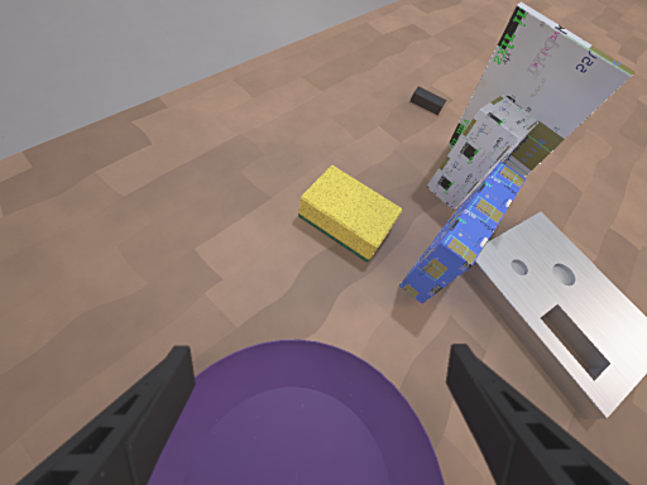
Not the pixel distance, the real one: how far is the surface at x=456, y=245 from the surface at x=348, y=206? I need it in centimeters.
12.1
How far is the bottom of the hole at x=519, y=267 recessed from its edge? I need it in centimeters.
0.5
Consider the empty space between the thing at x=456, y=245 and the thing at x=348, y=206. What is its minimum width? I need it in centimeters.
4.1
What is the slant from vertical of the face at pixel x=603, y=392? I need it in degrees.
90
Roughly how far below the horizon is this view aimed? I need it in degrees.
59
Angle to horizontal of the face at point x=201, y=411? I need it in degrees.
26
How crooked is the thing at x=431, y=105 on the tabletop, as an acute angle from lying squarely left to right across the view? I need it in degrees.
29
